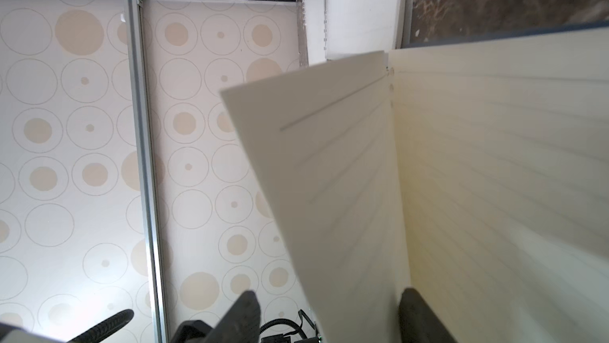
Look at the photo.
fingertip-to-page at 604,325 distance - 7.8 centimetres
